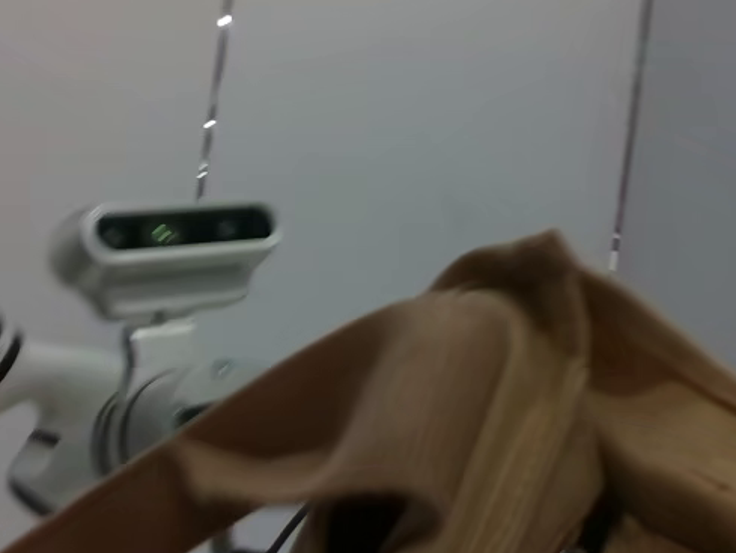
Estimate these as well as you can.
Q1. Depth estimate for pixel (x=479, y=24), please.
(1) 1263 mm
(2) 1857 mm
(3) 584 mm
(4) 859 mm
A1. (4) 859 mm

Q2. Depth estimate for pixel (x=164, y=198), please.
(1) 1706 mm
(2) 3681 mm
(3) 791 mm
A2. (3) 791 mm

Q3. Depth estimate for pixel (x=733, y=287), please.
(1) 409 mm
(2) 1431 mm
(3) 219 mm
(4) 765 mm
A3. (4) 765 mm

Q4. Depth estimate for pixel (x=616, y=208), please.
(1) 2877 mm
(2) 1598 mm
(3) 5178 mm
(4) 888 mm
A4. (4) 888 mm

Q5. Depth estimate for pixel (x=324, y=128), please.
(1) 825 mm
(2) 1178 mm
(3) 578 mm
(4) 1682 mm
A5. (1) 825 mm

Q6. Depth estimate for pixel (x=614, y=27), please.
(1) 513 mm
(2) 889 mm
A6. (2) 889 mm

